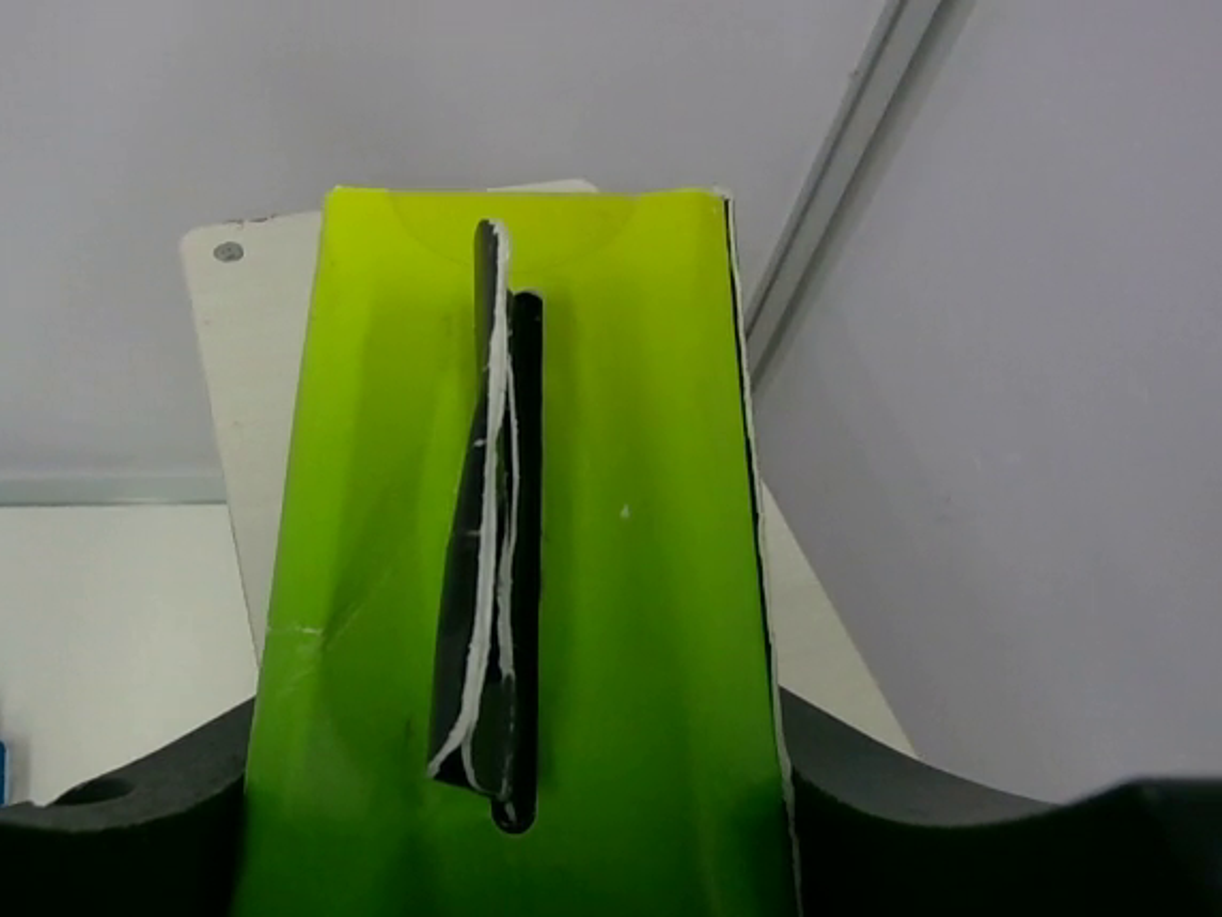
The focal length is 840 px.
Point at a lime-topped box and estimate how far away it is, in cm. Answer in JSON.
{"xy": [394, 903], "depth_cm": 7.1}
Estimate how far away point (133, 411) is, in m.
0.635
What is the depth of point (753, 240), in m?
0.560
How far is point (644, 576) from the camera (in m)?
0.081
